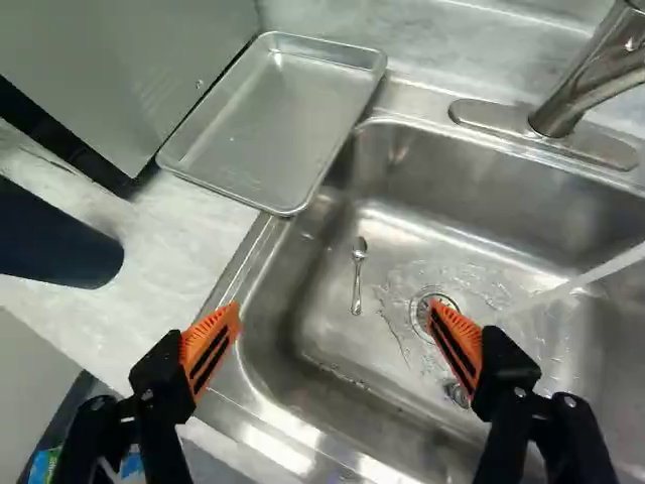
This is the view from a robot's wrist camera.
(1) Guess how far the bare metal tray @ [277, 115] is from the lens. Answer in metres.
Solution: About 0.347 m from the camera.
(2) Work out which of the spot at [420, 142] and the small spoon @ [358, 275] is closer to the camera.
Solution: Going with the spot at [420, 142].
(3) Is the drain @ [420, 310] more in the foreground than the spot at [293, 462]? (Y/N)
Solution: N
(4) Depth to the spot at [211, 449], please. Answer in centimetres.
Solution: Its depth is about 22.5 cm.
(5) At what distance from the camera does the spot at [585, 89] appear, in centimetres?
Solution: I'd estimate 23.8 cm.
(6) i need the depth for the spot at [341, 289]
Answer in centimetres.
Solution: The depth is 46.3 cm.
